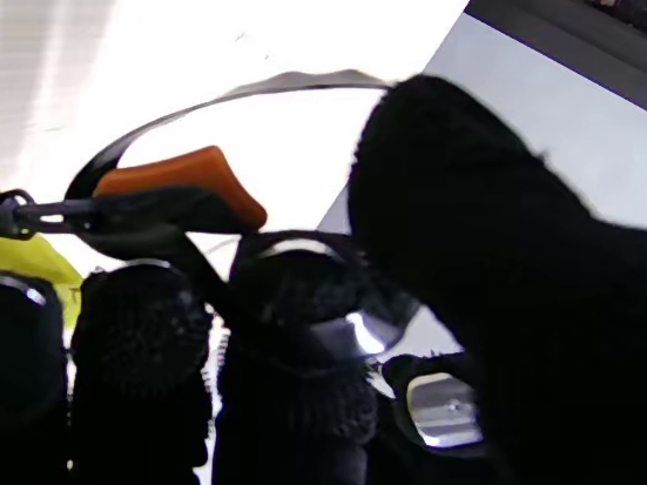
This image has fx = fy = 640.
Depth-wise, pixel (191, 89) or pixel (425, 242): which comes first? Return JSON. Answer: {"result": "pixel (425, 242)"}
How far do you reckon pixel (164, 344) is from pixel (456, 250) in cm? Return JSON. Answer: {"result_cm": 3.9}
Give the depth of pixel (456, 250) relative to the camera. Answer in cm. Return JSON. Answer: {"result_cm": 7.8}
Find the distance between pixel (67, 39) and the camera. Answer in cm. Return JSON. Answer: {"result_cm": 19.6}
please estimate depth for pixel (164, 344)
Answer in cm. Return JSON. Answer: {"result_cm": 8.6}
